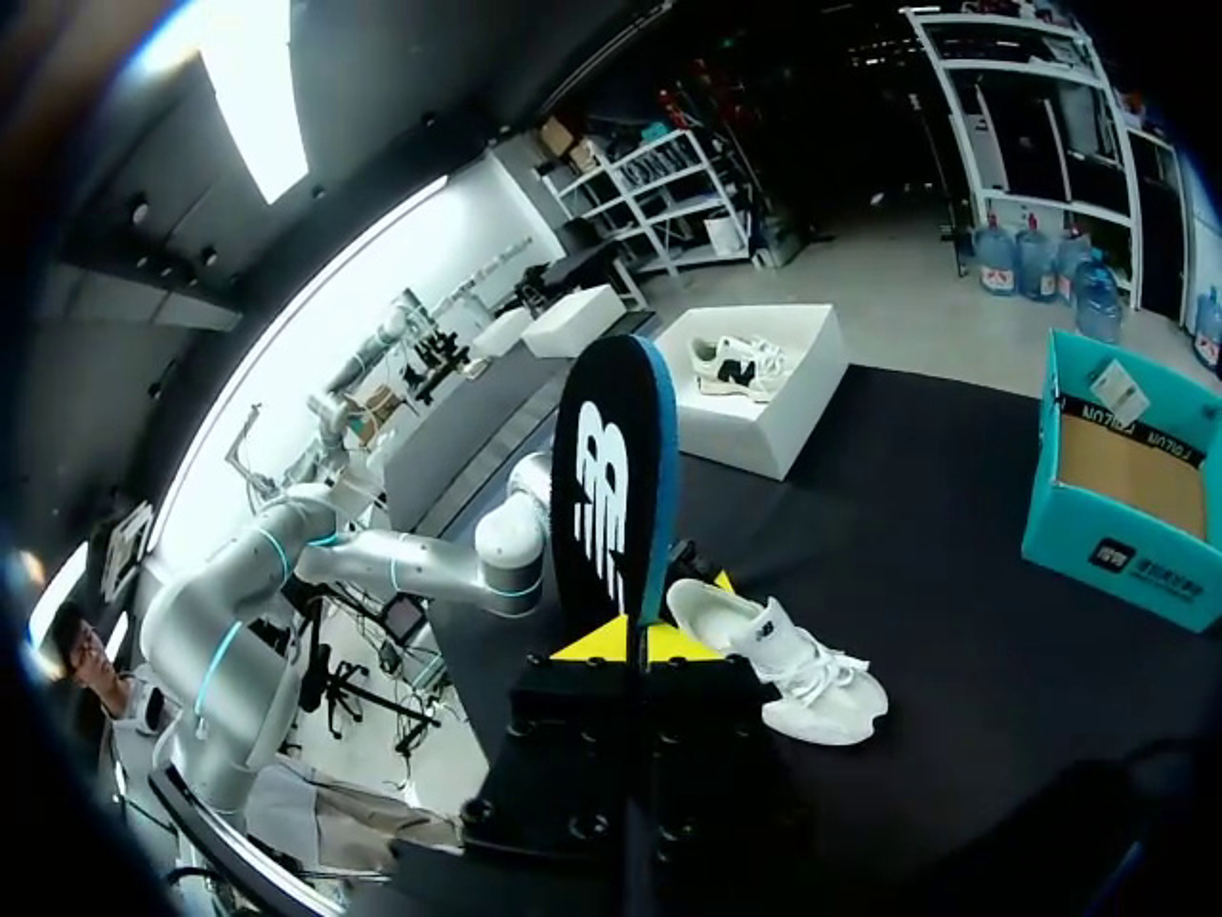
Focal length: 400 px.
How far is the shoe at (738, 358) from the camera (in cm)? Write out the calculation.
Real size ≈ 11.0 cm
Endpoints: (736, 393), (740, 339)
Size in the image = sqrt((740 - 736)^2 + (393 - 339)^2) = 54 px
Distance = focal length * real size / size in the image = 400 * 11.0 / 54 = 81.5 cm
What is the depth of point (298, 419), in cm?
314.3
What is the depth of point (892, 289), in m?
1.996
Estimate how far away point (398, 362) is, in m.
3.593
